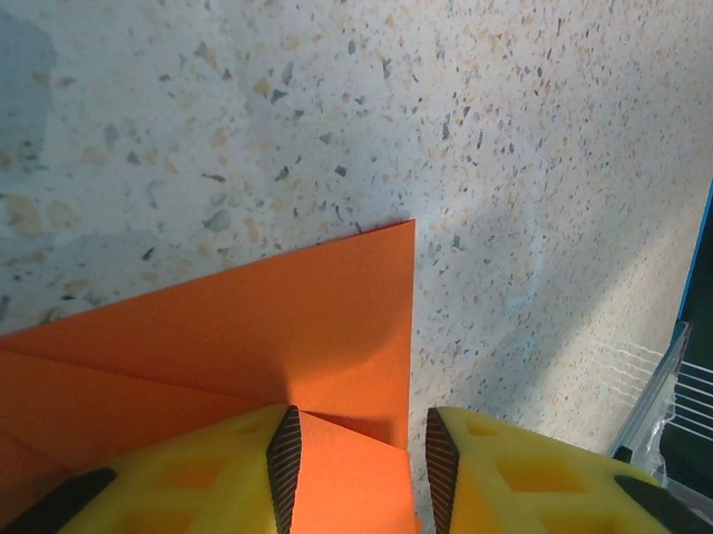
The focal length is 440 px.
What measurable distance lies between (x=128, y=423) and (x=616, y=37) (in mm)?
199

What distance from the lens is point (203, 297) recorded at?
0.073 metres

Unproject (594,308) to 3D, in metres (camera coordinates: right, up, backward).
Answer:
(0.130, -0.023, -0.236)

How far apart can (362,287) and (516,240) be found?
74mm

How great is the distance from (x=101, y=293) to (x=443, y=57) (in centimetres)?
8.5

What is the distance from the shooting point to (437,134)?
0.342ft

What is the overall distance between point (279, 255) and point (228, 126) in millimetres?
25

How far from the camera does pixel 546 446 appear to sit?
7.0 centimetres

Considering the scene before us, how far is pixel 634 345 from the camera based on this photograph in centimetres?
34.0

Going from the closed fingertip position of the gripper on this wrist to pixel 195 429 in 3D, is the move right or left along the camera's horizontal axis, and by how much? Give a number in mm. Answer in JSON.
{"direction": "left", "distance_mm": 30}

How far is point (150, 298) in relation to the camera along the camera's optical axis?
67 millimetres

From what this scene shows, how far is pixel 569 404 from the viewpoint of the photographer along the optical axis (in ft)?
0.829

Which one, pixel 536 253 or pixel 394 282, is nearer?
pixel 394 282

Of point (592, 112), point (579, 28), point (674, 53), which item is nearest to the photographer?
point (579, 28)

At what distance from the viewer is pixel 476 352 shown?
0.490 ft

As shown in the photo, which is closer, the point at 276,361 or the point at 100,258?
the point at 100,258

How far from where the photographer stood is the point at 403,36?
0.292ft

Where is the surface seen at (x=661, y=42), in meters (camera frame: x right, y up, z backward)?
(0.141, 0.104, -0.199)

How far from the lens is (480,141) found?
0.387ft

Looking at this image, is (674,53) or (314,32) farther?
(674,53)

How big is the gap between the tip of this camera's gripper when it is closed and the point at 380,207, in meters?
0.048

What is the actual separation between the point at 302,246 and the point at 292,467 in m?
0.047

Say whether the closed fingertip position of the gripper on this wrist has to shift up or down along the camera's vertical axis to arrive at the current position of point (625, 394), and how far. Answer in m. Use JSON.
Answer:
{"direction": "down", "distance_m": 0.075}

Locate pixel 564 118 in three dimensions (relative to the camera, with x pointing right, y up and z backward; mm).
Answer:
(72, 51, -149)

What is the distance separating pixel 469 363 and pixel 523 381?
5.5cm

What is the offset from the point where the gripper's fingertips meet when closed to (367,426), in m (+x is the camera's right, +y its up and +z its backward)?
(0.002, -0.008, -0.021)

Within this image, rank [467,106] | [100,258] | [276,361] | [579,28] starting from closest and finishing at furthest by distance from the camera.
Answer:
[100,258] → [276,361] → [467,106] → [579,28]
